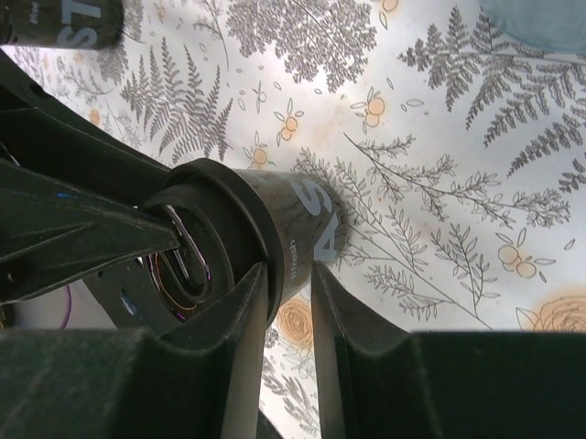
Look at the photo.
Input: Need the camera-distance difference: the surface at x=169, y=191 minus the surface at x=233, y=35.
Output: Roughly -10.3cm
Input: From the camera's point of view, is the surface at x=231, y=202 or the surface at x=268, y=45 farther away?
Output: The surface at x=268, y=45
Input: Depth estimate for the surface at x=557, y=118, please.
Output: Roughly 15.7cm
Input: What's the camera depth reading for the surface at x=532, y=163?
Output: Roughly 16.6cm
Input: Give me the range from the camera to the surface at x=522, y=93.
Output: Roughly 16.3cm
